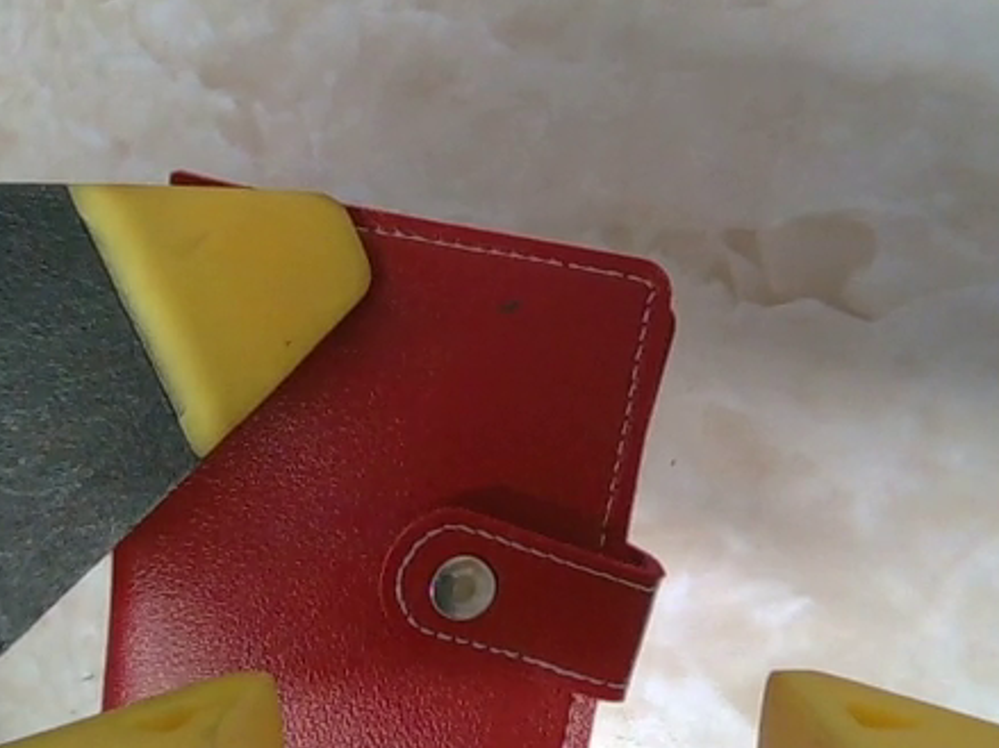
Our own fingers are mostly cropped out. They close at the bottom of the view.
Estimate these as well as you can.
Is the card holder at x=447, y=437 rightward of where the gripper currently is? No.
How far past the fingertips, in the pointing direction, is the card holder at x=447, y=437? 2 in.
